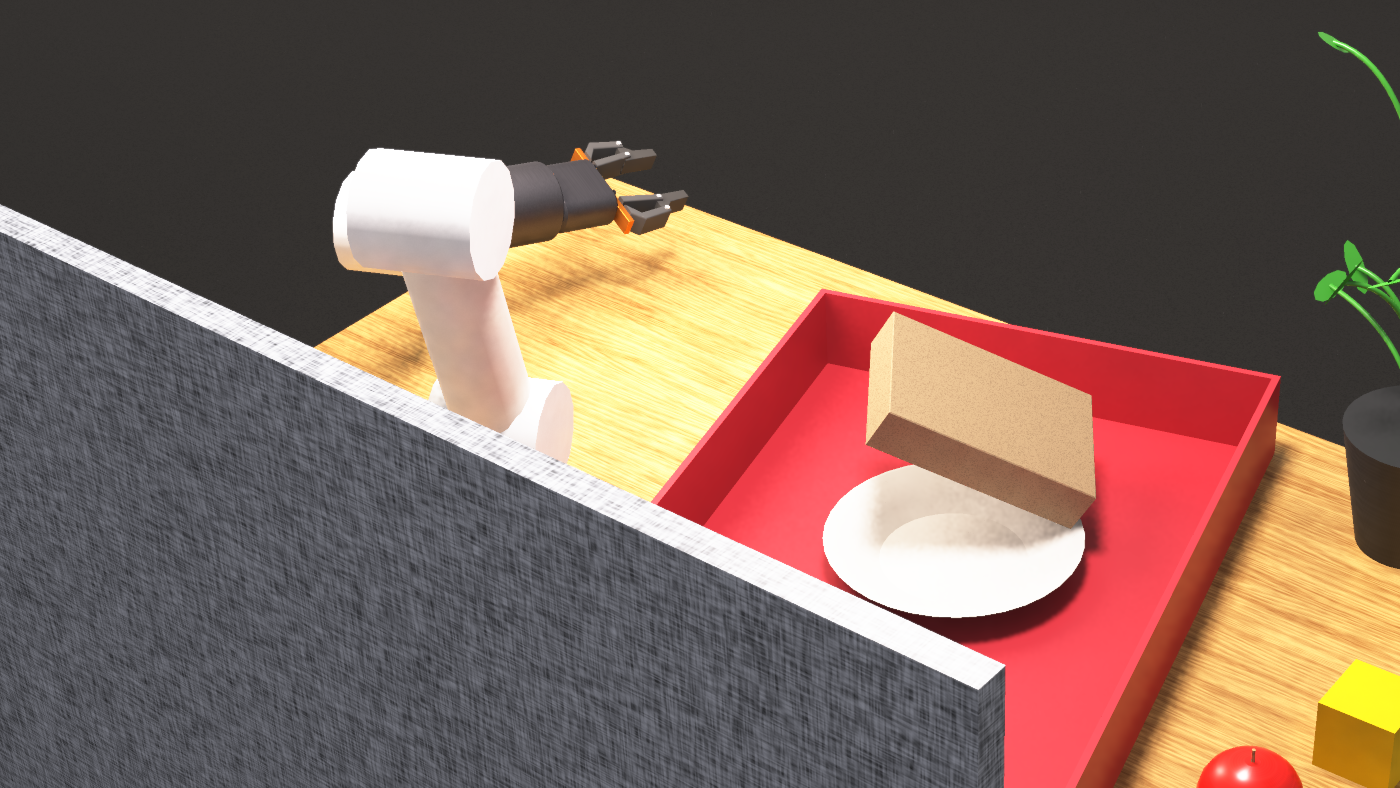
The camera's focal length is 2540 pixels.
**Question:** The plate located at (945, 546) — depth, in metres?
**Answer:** Estimated at 1.99 metres.

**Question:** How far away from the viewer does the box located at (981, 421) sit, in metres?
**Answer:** Close to 1.95 metres.

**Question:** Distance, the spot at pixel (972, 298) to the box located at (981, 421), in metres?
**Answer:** About 1.72 metres apart.

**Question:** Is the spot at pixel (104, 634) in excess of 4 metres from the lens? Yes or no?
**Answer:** No

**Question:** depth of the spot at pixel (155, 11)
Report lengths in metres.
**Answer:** Maybe 4.65 metres.

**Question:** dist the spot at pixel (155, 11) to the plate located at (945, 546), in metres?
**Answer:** Estimated: 3.03 metres.

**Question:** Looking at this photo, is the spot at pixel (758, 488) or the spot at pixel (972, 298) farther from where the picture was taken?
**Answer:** My answer is the spot at pixel (972, 298).

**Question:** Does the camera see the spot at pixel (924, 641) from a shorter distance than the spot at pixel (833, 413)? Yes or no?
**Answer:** Yes

